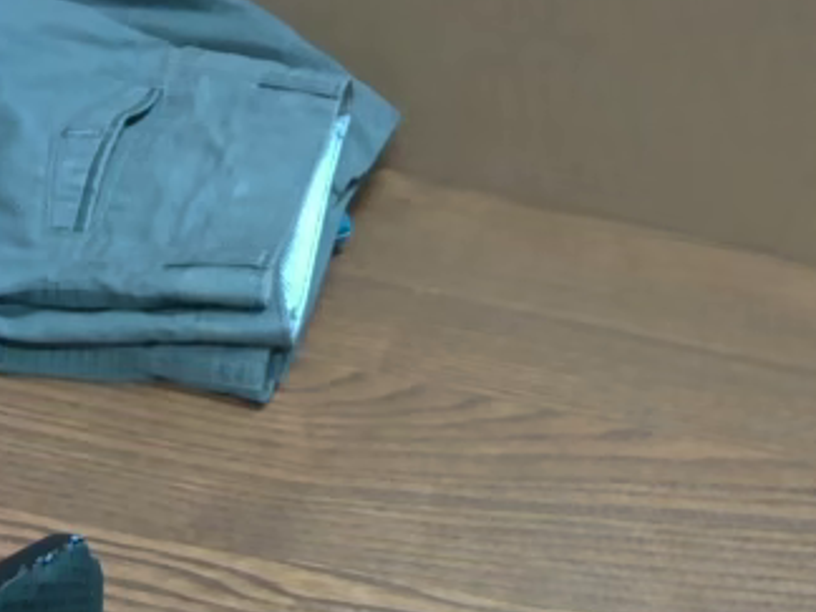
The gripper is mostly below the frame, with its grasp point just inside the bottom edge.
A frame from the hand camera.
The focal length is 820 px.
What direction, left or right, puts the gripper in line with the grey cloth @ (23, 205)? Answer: left
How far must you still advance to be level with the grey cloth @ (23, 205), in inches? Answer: 11.0
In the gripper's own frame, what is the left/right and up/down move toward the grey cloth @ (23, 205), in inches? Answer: left: 8.4; down: 2.1
